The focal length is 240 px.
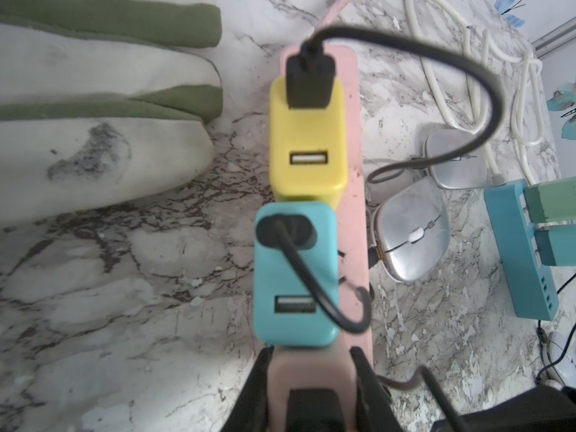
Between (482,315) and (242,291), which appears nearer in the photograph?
(242,291)

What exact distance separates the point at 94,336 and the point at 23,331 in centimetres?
2.0

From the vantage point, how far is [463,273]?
0.237 meters

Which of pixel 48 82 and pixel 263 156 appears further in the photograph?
pixel 263 156

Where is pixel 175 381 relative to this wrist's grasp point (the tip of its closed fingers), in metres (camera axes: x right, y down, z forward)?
(-0.057, 0.017, 0.016)

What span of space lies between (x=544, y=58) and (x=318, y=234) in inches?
33.15

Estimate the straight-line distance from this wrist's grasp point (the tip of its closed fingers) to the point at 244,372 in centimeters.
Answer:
4.8

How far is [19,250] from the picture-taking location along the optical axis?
0.312 feet

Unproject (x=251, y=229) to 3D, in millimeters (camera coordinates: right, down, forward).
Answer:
(-20, 7, 137)

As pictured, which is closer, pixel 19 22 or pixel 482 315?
pixel 19 22

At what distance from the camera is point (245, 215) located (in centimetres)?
13.7

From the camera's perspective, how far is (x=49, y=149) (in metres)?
0.096

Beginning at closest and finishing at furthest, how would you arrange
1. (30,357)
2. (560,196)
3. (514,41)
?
(30,357)
(560,196)
(514,41)

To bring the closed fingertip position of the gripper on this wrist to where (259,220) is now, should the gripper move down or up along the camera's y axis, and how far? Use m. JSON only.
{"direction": "up", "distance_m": 0.051}

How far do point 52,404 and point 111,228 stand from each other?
6.1cm

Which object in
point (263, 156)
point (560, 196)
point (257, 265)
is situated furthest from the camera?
point (560, 196)

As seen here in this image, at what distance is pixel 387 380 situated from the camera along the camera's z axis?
0.548 ft

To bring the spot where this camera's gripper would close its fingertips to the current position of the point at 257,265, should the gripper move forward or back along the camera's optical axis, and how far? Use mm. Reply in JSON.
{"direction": "back", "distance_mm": 25}

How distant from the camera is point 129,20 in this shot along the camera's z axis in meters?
0.115

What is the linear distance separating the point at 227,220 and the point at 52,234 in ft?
0.219

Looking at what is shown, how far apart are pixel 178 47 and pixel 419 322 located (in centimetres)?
24.2

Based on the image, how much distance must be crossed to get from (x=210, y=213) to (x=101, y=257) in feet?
0.153

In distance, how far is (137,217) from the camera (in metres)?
0.113

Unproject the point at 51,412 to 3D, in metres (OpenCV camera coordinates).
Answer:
(-0.085, 0.066, 0.092)

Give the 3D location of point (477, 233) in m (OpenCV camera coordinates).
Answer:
(0.219, 0.019, 0.264)

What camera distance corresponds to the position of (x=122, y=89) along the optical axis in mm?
108

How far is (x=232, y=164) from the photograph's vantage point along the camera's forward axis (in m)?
0.138
